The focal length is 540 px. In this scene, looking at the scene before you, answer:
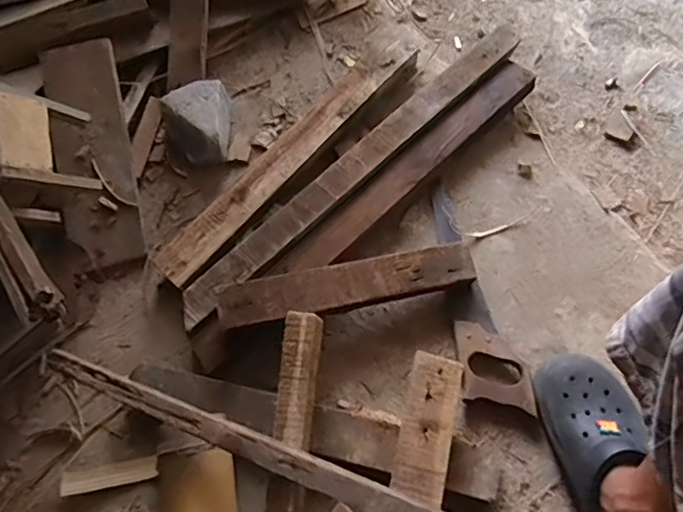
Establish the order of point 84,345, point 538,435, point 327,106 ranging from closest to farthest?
point 538,435
point 84,345
point 327,106

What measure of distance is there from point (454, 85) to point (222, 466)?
0.68 meters

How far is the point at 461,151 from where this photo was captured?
90.9cm

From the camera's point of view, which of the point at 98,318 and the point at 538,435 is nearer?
the point at 538,435

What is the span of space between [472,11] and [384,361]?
2.424 feet

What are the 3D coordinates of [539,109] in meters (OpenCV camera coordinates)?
(0.358, -0.265, 0.970)

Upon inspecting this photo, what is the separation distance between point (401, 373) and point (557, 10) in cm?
80.0

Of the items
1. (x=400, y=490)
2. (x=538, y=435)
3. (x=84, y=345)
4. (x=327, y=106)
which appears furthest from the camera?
(x=327, y=106)

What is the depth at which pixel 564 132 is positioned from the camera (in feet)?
3.10

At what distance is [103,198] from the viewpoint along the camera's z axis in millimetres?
880

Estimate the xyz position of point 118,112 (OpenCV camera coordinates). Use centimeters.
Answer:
(-37.3, -24.2, 92.3)

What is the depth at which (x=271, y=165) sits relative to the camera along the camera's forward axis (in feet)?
2.88

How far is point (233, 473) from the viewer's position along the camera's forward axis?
691 millimetres

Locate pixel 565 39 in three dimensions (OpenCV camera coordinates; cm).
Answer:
(43.5, -42.0, 103.9)

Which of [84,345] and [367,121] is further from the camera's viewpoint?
[367,121]

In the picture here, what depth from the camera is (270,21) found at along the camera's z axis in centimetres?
105.7

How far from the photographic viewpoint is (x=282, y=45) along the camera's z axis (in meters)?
1.04

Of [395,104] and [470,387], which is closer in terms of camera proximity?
[470,387]

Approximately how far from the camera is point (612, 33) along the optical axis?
1043mm

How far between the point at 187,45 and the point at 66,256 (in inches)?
16.48

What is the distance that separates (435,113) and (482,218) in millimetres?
188

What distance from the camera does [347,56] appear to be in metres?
1.02

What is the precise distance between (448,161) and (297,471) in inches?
21.28
